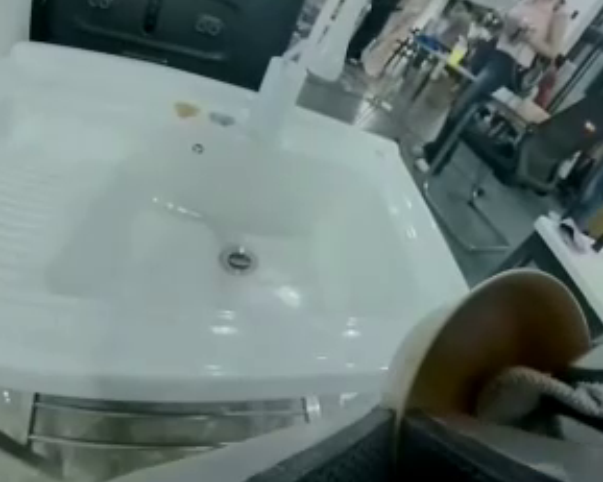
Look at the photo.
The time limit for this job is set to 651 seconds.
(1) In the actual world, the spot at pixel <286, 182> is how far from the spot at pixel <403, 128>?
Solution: 220.9 cm
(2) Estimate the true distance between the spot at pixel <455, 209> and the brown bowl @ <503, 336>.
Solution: 184.9 cm
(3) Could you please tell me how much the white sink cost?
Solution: The photo can't show its price.
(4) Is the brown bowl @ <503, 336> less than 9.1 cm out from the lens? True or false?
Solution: False
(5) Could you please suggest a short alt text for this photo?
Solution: White sink in a busy room
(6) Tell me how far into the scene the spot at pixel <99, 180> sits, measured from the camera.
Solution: 39.1 cm
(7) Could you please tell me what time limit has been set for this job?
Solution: The time limit is set to 651 seconds.
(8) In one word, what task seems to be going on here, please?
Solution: Washing
